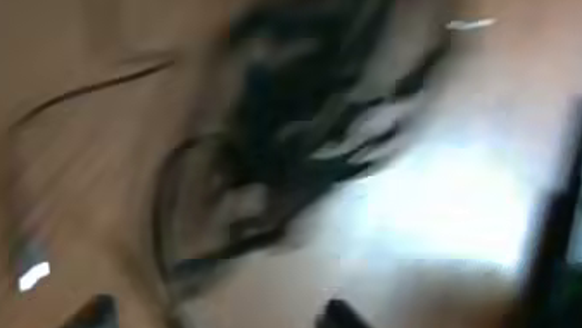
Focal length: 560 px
depth reading for the spot at (308, 164)	41.0 centimeters
depth reading for the spot at (9, 83)	34.4 centimeters
depth reading for the spot at (315, 218)	39.9 centimeters
depth reading for the spot at (461, 316)	42.1 centimeters
depth reading for the spot at (432, 246)	43.0 centimeters
depth reading for the spot at (508, 47)	52.6 centimeters
Euclidean distance the spot at (508, 47) to the spot at (170, 21)	31.1 centimeters
depth to the spot at (170, 21)	40.1 centimeters
